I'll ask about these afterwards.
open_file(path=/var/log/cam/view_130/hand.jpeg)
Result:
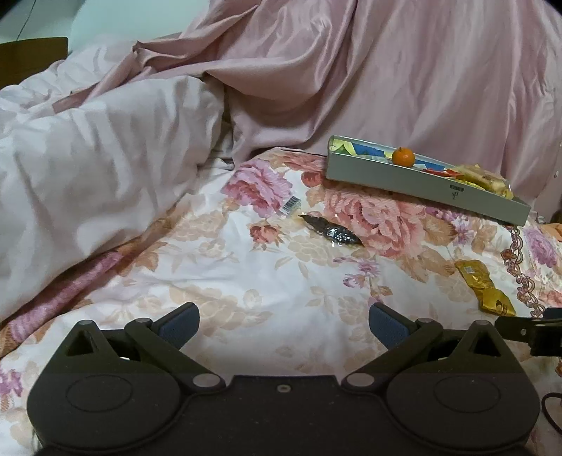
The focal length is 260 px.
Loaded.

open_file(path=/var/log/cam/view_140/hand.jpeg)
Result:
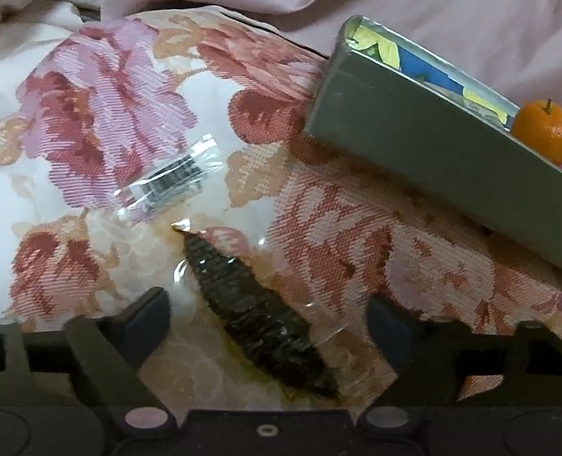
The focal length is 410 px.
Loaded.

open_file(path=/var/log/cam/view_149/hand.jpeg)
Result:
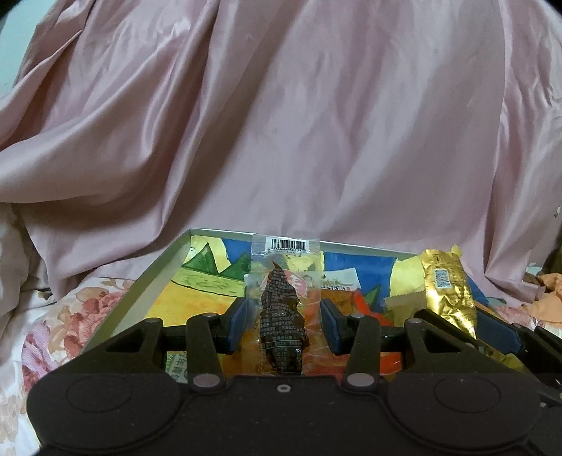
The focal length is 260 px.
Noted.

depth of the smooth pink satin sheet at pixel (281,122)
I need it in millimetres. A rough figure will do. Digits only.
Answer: 362
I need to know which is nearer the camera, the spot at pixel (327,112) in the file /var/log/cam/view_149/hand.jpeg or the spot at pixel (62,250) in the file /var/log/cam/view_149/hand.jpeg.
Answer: spot at pixel (62,250) in the file /var/log/cam/view_149/hand.jpeg
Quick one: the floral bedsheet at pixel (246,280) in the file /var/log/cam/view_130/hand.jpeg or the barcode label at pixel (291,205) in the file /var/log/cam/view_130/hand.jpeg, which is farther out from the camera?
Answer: barcode label
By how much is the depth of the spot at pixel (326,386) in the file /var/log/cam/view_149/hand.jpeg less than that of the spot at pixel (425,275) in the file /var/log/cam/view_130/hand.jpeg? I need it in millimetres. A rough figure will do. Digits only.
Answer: 227
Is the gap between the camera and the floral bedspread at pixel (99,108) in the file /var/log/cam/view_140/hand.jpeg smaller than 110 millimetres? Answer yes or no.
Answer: No
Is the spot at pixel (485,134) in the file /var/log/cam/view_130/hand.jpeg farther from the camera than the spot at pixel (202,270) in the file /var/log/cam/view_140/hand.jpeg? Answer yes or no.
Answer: Yes
